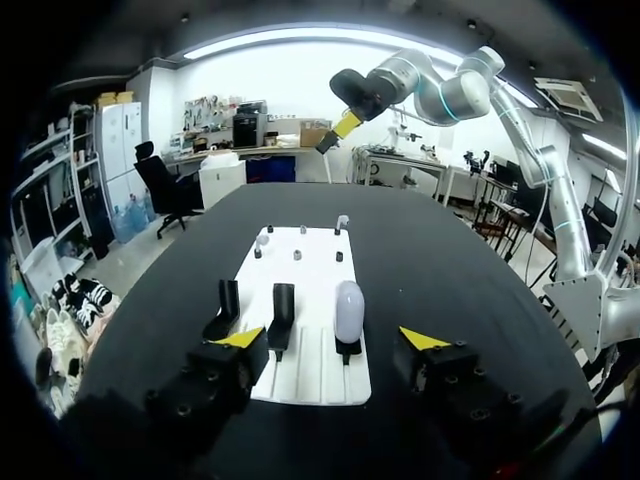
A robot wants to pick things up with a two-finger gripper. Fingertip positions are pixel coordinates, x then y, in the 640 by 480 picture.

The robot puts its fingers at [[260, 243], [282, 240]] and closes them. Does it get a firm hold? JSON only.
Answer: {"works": false, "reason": "misses"}

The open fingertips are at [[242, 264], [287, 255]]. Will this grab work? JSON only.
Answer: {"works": false, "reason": "misses"}

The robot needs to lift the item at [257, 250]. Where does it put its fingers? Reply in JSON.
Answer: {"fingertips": [[240, 256], [283, 247]]}

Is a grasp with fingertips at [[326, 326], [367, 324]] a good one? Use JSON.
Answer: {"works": true}

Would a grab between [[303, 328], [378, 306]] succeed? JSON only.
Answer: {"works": true}

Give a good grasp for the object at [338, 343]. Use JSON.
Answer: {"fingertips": [[321, 323], [371, 323]]}

